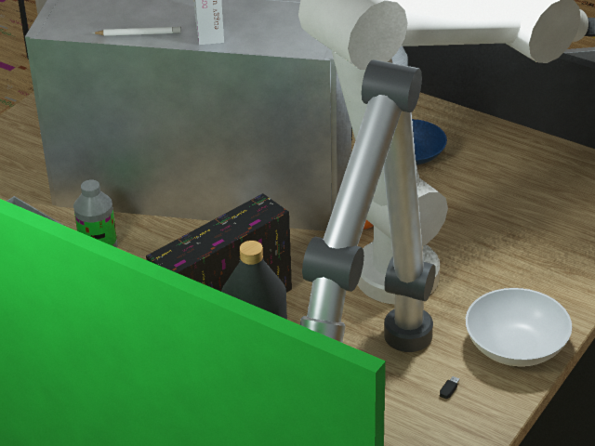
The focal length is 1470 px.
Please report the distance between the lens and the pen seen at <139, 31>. around 230 cm
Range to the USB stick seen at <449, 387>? around 214 cm
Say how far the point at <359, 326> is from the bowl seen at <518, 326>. around 24 cm
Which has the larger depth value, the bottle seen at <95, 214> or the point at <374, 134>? the bottle seen at <95, 214>
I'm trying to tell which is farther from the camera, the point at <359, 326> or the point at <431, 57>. the point at <431, 57>
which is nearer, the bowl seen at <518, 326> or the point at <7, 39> the bowl seen at <518, 326>
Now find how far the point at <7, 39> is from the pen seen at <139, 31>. around 245 cm
